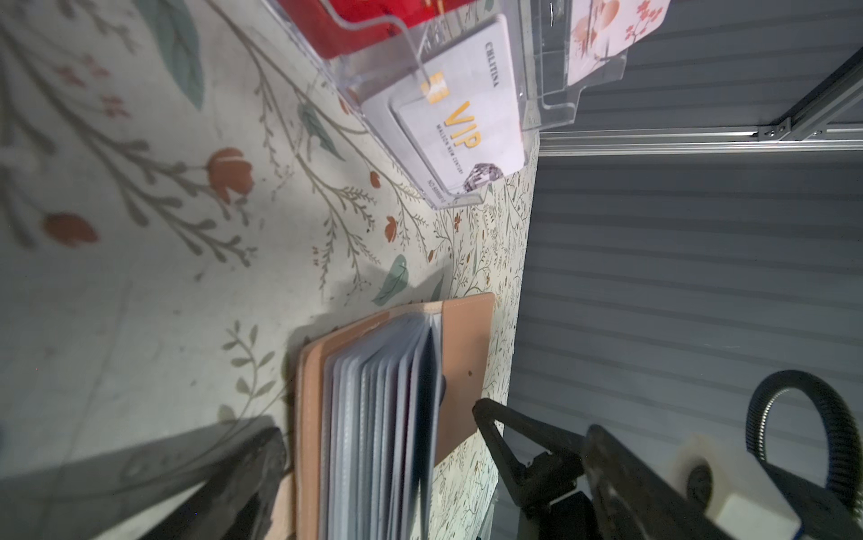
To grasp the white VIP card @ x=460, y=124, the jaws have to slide right.
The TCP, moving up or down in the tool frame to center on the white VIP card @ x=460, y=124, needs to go 8 centimeters up.
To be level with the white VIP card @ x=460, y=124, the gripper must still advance 8 centimeters.
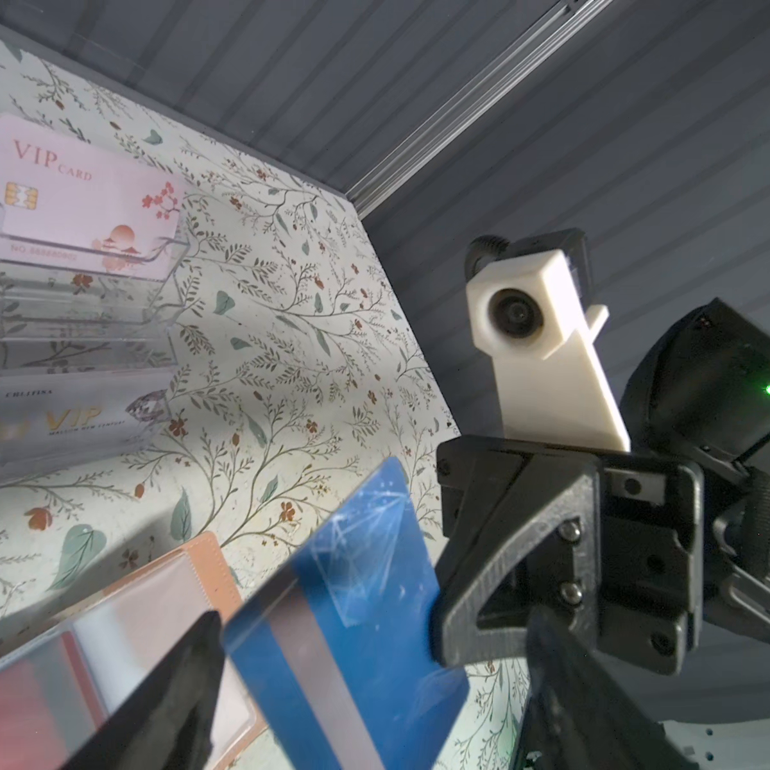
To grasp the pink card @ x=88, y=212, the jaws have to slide left.
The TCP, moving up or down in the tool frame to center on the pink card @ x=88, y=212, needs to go 6 centimeters up.
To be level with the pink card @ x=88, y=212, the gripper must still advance 17 centimeters.
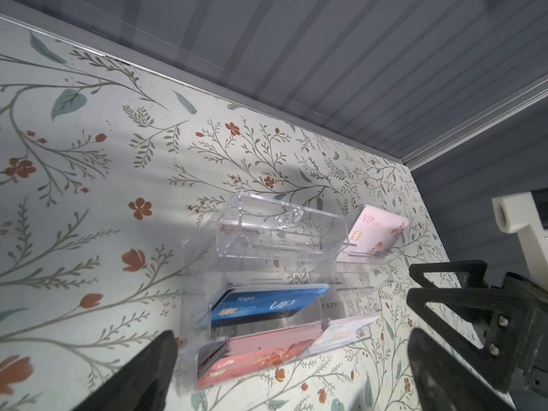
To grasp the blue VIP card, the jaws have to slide left.
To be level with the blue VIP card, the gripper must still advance 5 centimeters.
